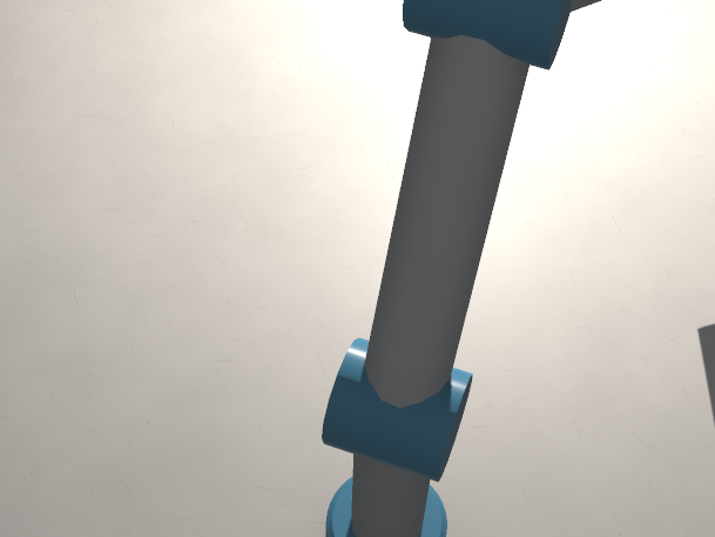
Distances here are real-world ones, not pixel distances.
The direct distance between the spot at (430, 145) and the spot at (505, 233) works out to 41.6 centimetres.
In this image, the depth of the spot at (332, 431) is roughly 60.0 centimetres.
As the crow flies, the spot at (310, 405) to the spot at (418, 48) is 37.9 centimetres.
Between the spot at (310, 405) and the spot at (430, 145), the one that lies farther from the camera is the spot at (310, 405).
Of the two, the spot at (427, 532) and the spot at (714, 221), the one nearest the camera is the spot at (427, 532).
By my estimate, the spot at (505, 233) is 92.2 centimetres from the camera.
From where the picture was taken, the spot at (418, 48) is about 104.1 centimetres away.
